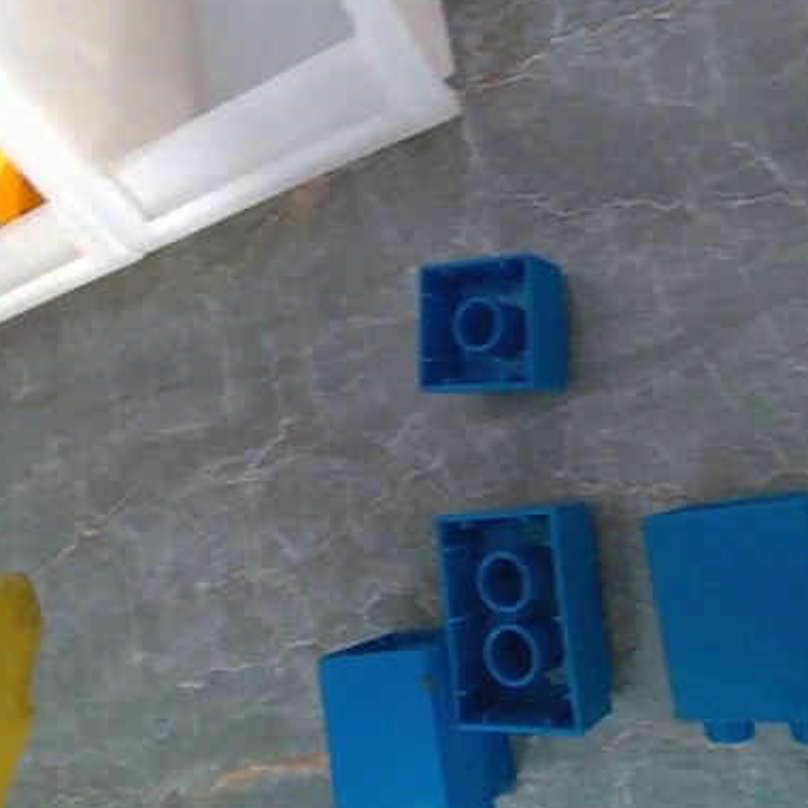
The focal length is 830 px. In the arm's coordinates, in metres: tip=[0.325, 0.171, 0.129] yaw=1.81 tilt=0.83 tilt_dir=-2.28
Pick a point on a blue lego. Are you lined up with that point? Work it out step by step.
Blue lego: pixel (762, 634)
Going straight down, the gripper lands at: (686, 552)
Offset right in the picture ≈ 0.013 m
Offset up in the picture ≈ -0.014 m
Picture right, in the arm's axes = (cos(yaw), sin(yaw)) = (cos(1.81), sin(1.81)) = (-0.237, 0.972)
Picture up, in the arm's axes = (-sin(yaw), cos(yaw)) = (-0.972, -0.237)
Move = offset right × picture right + offset up × picture up = 0.013 × (-0.237, 0.972) + (-0.014) × (-0.972, -0.237) = (0.011, 0.016) m
Goal = tip + move = (0.325, 0.171) + (0.011, 0.016) = (0.336, 0.187) m
Length of the move = √(0.011² + 0.016²) = 0.019 m
Lined up (within 0.02 m)? 0.019 < 0.02, so yes
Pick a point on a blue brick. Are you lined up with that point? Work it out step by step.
Blue brick: pixel (494, 311)
Going straight down, the gripper lands at: (686, 552)
Offset right in the picture ≈ -0.051 m
Offset up in the picture ≈ 0.055 m
Picture right, in the arm's axes = (cos(yaw), sin(yaw)) = (cos(1.81), sin(1.81)) = (-0.237, 0.972)
Picture up, in the arm's axes = (-sin(yaw), cos(yaw)) = (-0.972, -0.237)
Move = offset right × picture right + offset up × picture up = -0.051 × (-0.237, 0.972) + 0.055 × (-0.972, -0.237) = (-0.041, -0.063) m
Goal = tip + move = (0.325, 0.171) + (-0.041, -0.063) = (0.284, 0.108) m
Length of the move = √((-0.041)² + (-0.063)²) = 0.075 m
Lined up (within 0.02 m)? 0.075 ≥ 0.02, so no
